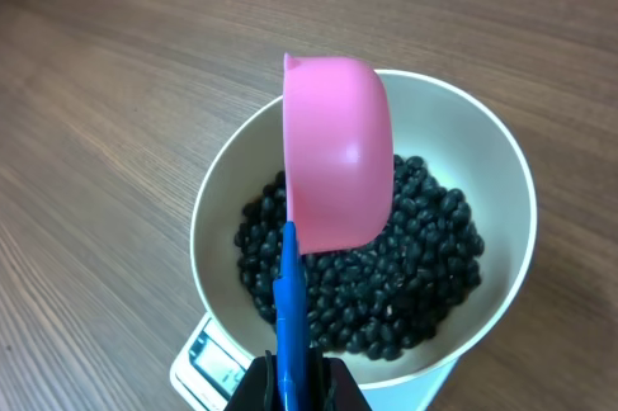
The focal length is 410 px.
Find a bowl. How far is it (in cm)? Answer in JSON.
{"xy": [448, 131], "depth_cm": 22.4}
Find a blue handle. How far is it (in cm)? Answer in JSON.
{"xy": [289, 286], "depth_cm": 9.0}
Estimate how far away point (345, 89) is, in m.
0.126
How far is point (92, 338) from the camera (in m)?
0.341
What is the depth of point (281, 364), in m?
0.079
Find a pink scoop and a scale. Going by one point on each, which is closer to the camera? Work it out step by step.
Pink scoop: at (338, 135), depth ≈ 12.3 cm
Scale: at (208, 368), depth ≈ 28.1 cm
Compare the depths: 12.3 < 28.1
Closer: pink scoop
